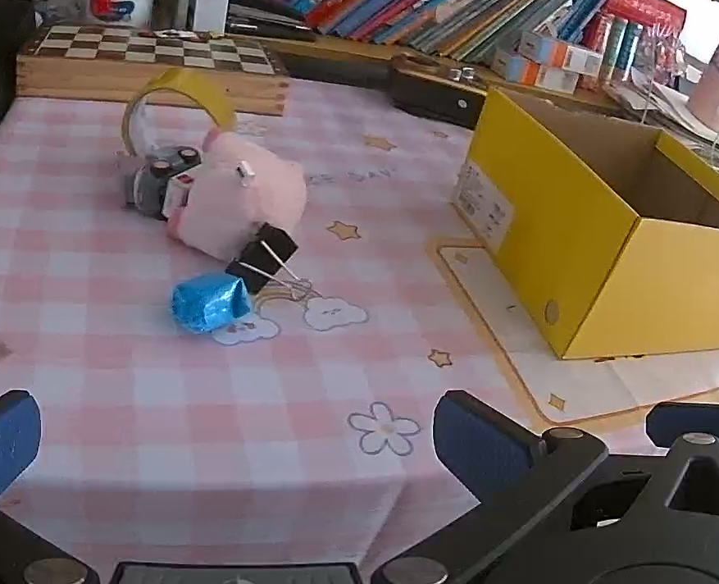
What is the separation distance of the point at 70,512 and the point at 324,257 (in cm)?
25.6

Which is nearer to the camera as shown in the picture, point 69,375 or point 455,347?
point 69,375

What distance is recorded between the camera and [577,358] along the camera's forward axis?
1.409 ft

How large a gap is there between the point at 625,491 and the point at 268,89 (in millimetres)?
600

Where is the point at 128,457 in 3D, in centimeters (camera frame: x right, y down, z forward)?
(-10.6, 8.0, 26.7)

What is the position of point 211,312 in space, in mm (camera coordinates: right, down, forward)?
(-82, 12, 336)

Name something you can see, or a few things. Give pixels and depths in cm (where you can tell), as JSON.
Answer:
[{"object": "pink plush toy", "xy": [245, 202], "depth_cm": 36.5}, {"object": "cluttered table", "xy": [110, 362], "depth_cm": 31.1}, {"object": "black binder clip", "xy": [263, 253], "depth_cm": 37.7}, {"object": "yellow tape roll", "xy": [179, 103]}, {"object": "crumpled blue wrapper", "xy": [210, 304], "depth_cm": 33.3}, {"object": "open yellow cardboard box", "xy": [626, 230], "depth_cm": 36.2}]

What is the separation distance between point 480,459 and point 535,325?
1.145ft

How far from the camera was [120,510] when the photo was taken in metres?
0.264

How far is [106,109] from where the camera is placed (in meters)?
0.557

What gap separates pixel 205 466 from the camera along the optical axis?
0.278m

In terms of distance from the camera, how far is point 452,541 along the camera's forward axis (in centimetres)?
7.2

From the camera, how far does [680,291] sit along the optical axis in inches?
16.37

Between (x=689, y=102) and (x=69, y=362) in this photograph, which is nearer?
(x=69, y=362)

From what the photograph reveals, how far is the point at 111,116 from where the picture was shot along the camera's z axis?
1.791ft

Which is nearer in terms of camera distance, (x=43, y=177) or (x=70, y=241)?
(x=70, y=241)

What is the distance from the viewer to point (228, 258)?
0.393m

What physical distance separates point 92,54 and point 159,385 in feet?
1.374
